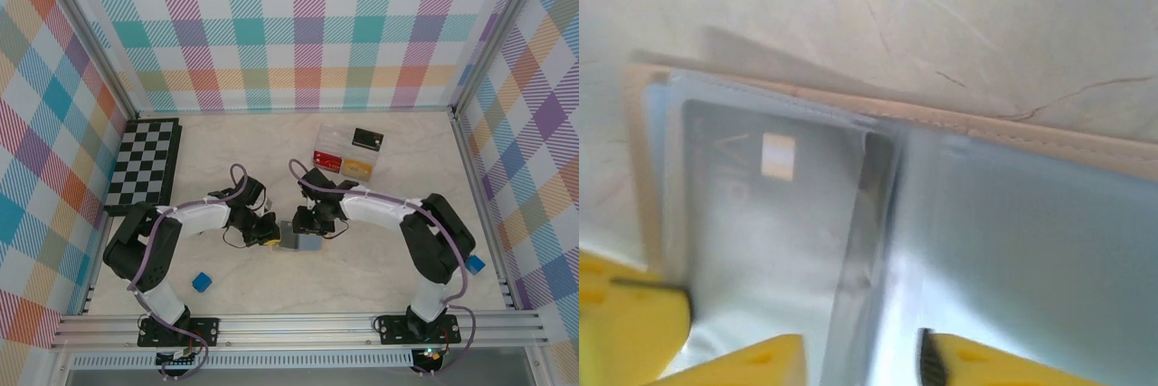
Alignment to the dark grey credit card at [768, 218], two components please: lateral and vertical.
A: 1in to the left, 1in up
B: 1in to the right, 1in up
A
